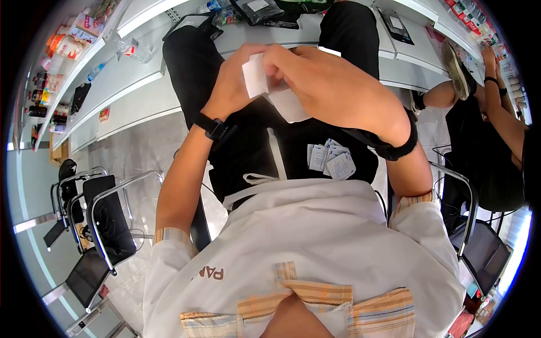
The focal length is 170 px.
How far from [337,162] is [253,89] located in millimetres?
217

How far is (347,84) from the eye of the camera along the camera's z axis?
5.06 inches

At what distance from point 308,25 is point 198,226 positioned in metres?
0.749

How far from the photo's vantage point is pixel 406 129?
5.29 inches

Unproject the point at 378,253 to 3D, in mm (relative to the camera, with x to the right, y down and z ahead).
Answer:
(141, 114, 177)

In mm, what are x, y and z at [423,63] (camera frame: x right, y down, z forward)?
(715, -490, 458)

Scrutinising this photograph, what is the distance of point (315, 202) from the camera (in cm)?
29.7

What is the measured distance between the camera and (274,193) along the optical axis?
0.980ft

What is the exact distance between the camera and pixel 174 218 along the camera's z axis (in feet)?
0.913

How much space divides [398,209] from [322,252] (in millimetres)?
172

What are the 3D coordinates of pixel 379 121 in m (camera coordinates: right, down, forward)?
(0.098, -0.042, 0.132)

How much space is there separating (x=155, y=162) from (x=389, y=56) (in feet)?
4.854

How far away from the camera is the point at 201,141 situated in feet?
0.877

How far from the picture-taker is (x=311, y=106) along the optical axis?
15.8 cm

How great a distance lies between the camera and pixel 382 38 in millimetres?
467

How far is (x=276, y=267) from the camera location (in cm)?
19.6
